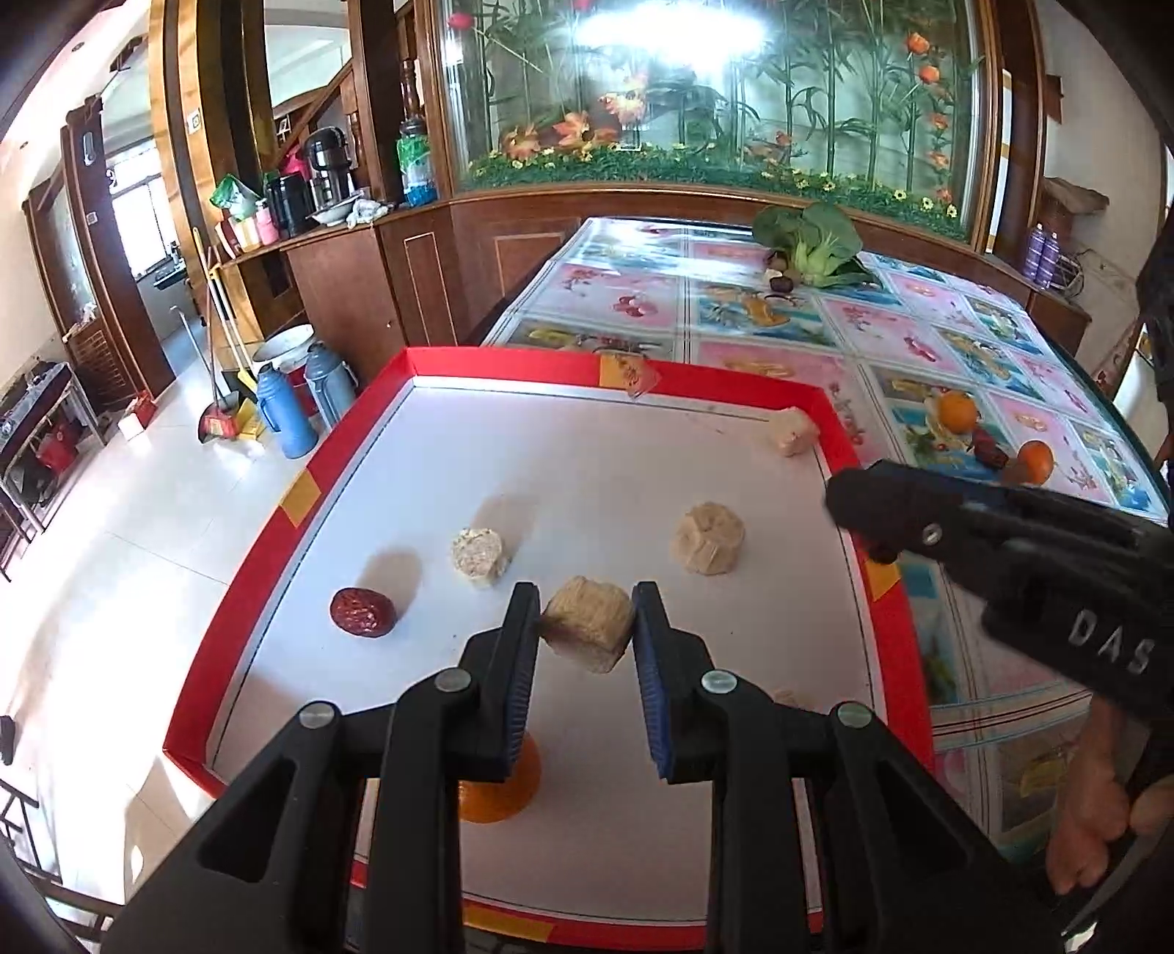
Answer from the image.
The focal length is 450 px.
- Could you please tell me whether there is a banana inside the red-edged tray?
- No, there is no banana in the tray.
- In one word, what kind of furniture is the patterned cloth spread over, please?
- Table
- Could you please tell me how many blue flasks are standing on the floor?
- Two flasks
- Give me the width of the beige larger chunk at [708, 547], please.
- 1.1 in
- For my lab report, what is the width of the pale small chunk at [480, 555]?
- 0.9 in
